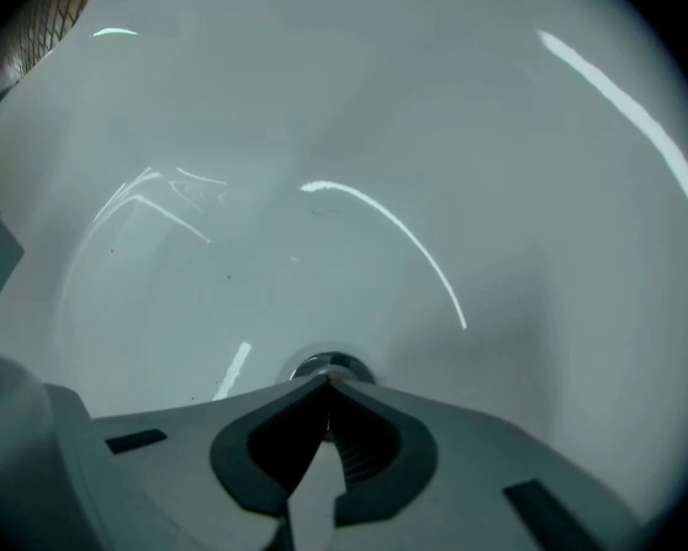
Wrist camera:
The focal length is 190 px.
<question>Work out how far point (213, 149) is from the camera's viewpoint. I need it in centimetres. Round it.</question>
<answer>18</answer>
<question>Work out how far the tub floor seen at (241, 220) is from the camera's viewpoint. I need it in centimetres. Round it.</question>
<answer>16</answer>
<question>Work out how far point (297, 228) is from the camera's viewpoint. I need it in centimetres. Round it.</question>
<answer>16</answer>
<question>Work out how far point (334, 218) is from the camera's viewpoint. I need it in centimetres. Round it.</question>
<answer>16</answer>
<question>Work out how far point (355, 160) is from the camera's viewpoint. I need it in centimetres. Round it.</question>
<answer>16</answer>
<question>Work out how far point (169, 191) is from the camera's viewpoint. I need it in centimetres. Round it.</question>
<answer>18</answer>
